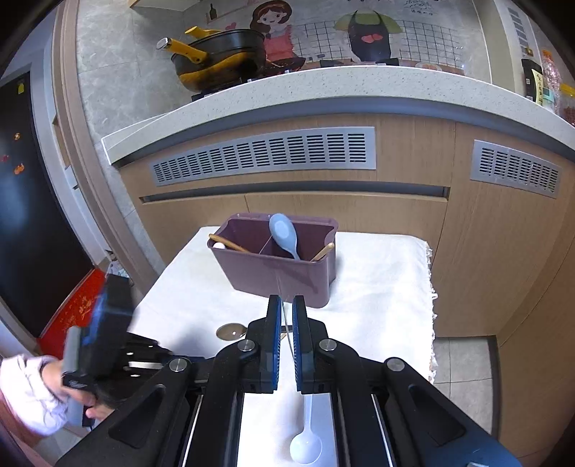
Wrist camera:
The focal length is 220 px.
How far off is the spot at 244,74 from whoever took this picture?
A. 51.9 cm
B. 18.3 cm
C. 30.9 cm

A

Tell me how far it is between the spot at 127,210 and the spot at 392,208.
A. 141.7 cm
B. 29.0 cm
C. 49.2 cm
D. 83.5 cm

D

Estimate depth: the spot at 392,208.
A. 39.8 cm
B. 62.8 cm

A

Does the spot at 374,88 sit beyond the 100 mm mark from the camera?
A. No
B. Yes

B

